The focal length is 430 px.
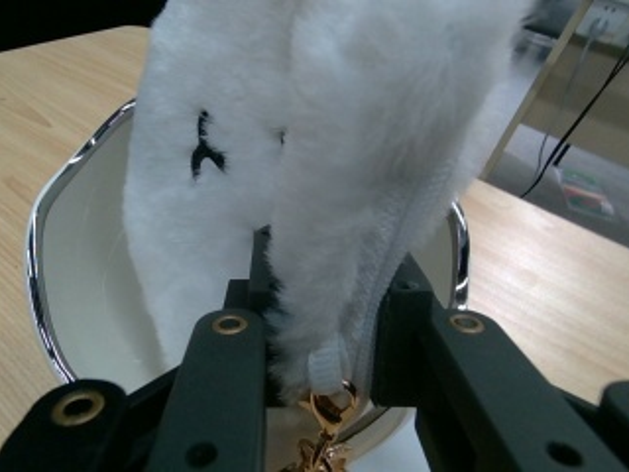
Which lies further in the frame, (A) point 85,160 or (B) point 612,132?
(B) point 612,132

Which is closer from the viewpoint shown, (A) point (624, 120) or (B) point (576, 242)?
(B) point (576, 242)

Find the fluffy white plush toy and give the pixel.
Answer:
(305, 148)

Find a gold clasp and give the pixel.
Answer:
(323, 408)

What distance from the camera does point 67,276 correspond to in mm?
122

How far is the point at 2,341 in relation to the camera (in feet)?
0.577

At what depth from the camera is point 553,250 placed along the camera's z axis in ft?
1.010

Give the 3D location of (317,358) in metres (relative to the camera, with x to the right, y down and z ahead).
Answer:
(0.000, 0.022, 0.076)

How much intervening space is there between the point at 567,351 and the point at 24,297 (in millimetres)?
282

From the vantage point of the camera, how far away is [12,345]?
0.176m

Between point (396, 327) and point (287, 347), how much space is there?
0.019 meters

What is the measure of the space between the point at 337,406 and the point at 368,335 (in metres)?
0.015

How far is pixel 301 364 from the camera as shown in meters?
0.077

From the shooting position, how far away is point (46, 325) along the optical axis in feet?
0.351

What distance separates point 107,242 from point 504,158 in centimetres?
187.5

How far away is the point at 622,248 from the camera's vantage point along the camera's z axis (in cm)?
32.9

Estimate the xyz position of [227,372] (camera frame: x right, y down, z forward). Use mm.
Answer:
(-12, 19, 60)

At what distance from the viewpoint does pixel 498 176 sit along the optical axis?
5.470 feet

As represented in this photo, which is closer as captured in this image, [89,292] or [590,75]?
[89,292]
